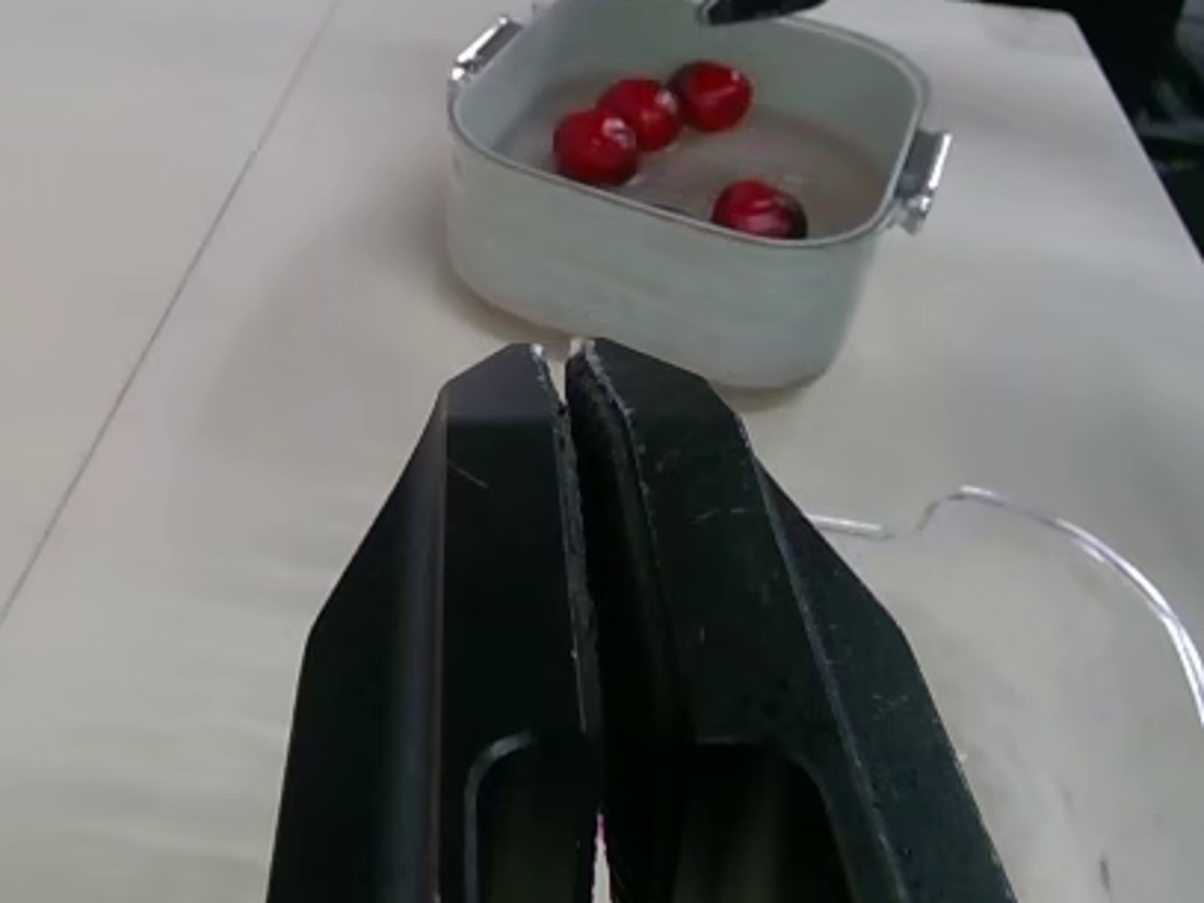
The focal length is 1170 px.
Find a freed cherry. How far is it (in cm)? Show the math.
Position in the image: (596, 143)
Edges: (554, 148), (637, 148)
Apparent size = 637 - 554 = 83 px
Physical size ≈ 2.9 cm
Distance = focal length · physical size / apparent size = 1170 · 2.9 / 83 = 40.9 cm
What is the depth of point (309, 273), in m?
0.430
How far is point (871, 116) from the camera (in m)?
0.435
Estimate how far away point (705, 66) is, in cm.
45.1
